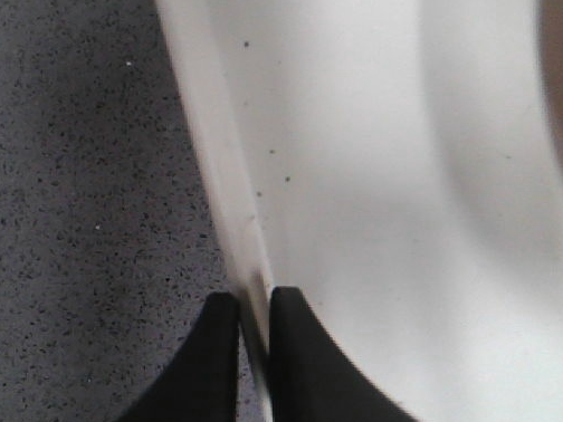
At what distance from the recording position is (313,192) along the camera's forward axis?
132 millimetres

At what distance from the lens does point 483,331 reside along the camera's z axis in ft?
0.462

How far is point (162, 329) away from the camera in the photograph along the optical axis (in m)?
0.264

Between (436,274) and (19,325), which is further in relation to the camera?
(19,325)

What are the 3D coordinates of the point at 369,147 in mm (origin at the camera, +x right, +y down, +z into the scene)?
(21, -15, 130)

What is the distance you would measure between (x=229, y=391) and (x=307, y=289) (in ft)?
0.198

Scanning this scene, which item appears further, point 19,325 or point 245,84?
point 19,325

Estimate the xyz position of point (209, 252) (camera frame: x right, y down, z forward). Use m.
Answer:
(-0.035, 0.020, 0.267)

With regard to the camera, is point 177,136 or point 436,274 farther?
point 177,136

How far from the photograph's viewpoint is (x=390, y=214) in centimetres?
13.4

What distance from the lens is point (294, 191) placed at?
133 millimetres

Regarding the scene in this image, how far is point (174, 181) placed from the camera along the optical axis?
0.884 feet

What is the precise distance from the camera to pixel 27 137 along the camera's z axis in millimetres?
266

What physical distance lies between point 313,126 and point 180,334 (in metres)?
0.167

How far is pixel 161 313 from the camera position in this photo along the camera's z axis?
265 mm

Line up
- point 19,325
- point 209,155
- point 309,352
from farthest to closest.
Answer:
point 19,325, point 209,155, point 309,352

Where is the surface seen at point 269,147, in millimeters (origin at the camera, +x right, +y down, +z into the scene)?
(-3, -15, 132)

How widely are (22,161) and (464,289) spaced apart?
218 mm

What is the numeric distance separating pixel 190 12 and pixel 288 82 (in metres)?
0.041

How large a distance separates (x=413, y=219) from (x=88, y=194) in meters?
0.183

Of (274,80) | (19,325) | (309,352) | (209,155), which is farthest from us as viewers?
(19,325)

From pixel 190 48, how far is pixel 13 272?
0.167 metres

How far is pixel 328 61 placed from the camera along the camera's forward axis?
126mm
